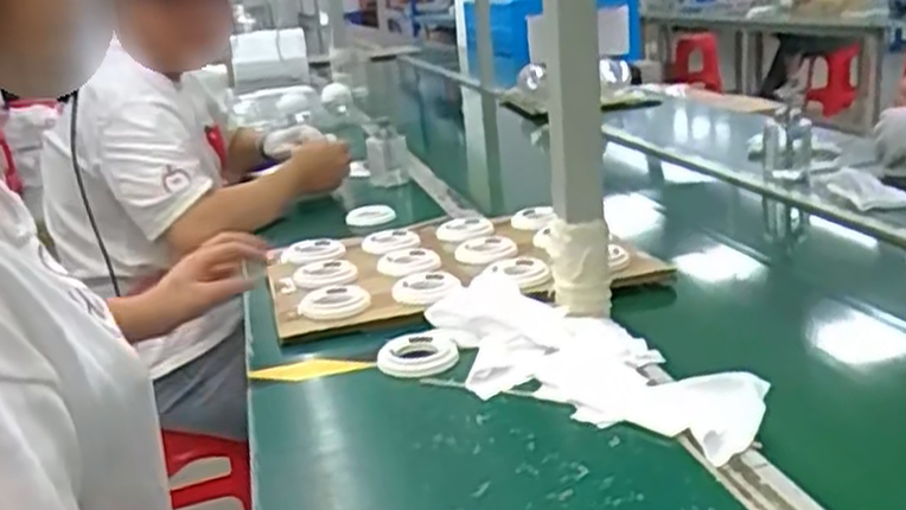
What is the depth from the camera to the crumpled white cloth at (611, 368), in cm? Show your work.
Edge pixels: (424, 311), (752, 443)
True span across the line of sight ≈ 30.7 cm
Span in the image = √((752 - 424)² + (443 - 311)²) = 354 px
Focal length ≈ 930 px
Distance from the camera = focal length · true span / span in the image = 930 · 30.7 / 354 = 80.7 cm
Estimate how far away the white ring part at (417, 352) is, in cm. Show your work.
Edge pixels: (376, 362), (458, 350)
True span across the line of sight ≈ 7.7 cm
Span in the image = √((458 - 376)² + (362 - 350)²) = 83 px
Distance from the camera = focal length · true span / span in the image = 930 · 7.7 / 83 = 86.3 cm
